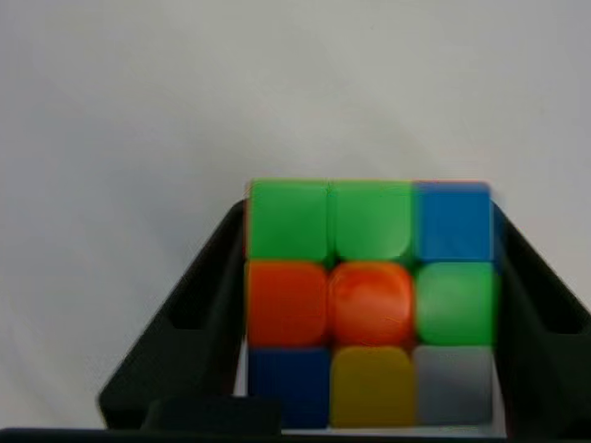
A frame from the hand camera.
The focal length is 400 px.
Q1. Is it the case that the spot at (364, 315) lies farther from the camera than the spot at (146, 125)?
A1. no

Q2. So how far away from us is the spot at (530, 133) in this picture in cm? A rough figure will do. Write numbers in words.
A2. eighteen centimetres

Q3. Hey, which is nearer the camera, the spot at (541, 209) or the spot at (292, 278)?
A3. the spot at (292, 278)

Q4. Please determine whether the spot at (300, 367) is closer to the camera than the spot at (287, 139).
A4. yes

